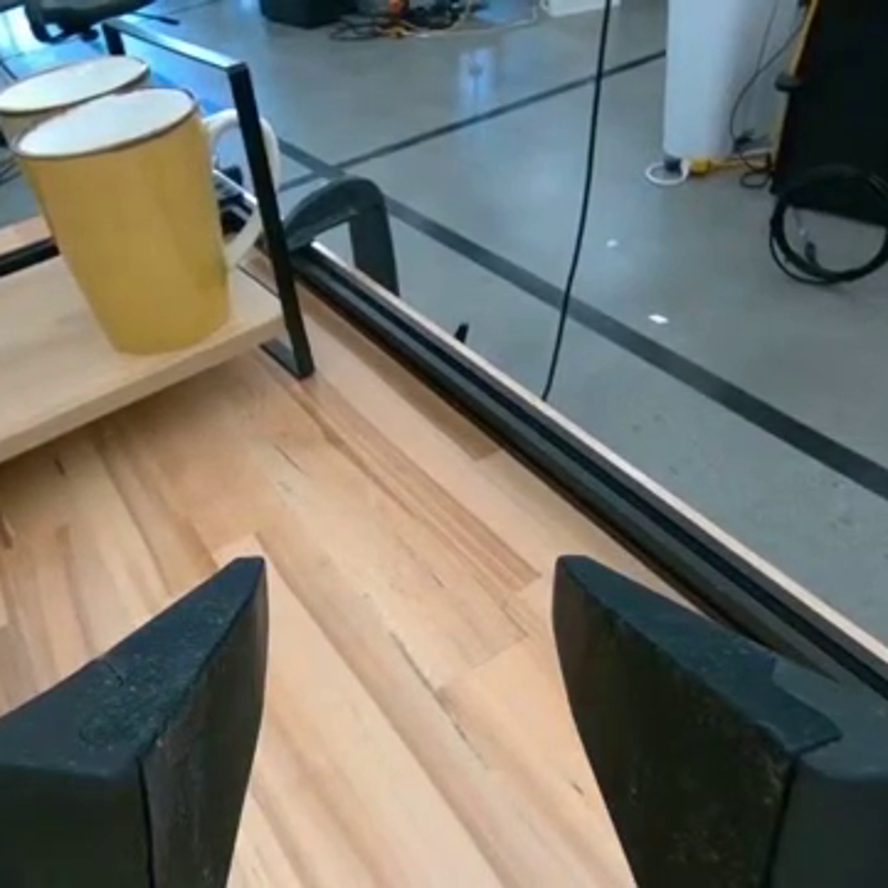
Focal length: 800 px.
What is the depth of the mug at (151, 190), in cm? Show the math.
True span ≈ 13.2 cm
Edges: (111, 97), (213, 332)
Span in the image = √((213 - 111)² + (332 - 97)²) = 256 px
Depth = focal length · true span / span in the image = 800 · 13.2 / 256 = 41.2 cm
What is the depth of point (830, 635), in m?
0.287
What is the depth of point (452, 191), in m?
2.597
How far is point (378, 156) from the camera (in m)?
2.910
